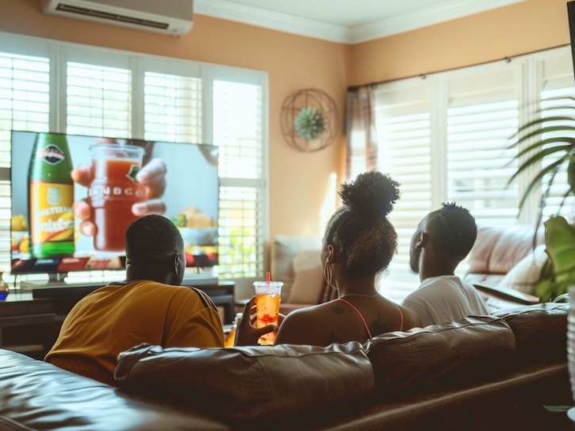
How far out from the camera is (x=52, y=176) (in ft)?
15.2

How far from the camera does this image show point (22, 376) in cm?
140

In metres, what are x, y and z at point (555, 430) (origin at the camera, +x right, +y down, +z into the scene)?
(0.61, 0.49, 1.56)

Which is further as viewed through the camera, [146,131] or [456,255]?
[146,131]

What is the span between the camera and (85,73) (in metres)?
4.94

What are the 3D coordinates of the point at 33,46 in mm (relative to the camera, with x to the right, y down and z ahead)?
(-1727, -1148, 4723)

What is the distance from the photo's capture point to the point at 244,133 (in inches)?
227

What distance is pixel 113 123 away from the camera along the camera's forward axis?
5.08 metres

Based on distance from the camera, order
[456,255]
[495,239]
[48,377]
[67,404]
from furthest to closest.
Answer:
[495,239] → [456,255] → [48,377] → [67,404]

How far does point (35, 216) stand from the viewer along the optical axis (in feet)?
15.0

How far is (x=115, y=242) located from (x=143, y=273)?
285 centimetres

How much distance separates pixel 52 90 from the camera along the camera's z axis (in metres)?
4.78

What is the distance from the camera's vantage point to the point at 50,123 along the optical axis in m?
4.80

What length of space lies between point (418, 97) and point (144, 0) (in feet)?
8.03

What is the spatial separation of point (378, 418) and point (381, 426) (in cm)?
1

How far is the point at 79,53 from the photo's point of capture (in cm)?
491

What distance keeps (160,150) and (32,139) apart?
3.00ft

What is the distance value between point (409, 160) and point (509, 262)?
1.65m

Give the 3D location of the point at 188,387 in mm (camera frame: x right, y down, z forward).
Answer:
(-168, 291, 1171)

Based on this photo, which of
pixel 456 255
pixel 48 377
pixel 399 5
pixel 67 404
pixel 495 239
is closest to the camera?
pixel 67 404

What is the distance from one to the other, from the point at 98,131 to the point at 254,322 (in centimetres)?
324

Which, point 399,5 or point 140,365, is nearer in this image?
point 140,365
